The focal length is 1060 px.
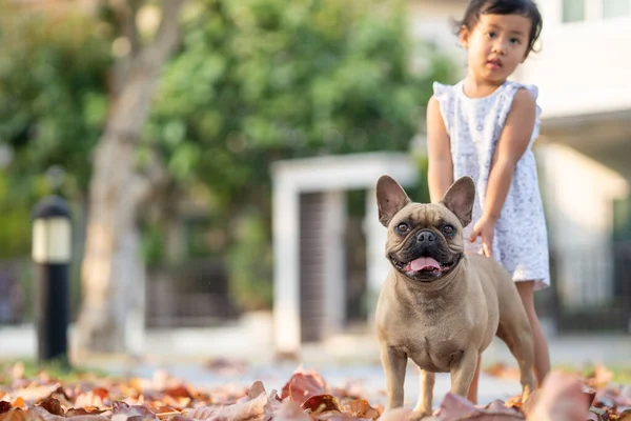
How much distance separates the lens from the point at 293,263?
15.8 m

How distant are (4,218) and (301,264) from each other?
9994 mm

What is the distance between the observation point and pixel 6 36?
20.3 metres

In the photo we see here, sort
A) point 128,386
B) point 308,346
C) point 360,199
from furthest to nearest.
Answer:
1. point 360,199
2. point 308,346
3. point 128,386

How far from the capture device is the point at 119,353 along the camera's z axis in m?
13.4

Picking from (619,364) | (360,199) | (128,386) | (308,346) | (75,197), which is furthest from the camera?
(75,197)

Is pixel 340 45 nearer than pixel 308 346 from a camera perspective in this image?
No

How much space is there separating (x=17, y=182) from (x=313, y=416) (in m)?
19.5

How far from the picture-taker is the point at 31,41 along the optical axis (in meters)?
20.1

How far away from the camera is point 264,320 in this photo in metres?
18.6

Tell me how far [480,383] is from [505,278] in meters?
2.63

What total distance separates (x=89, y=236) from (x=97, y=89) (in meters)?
7.33

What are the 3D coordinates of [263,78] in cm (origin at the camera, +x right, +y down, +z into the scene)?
(-98, -247, 1995)

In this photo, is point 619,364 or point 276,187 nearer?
point 619,364

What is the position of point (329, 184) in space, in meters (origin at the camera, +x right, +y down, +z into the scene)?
(0.21, -0.38, 15.72)

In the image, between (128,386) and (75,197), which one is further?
(75,197)

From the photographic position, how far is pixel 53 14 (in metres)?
19.6

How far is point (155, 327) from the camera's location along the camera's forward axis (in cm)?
1920

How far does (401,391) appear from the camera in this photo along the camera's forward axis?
3518 millimetres

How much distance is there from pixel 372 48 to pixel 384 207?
17.9m

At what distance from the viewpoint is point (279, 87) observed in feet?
66.6

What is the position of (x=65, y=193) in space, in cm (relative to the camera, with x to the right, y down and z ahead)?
(-527, -37, 2247)

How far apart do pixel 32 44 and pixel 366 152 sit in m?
6.68
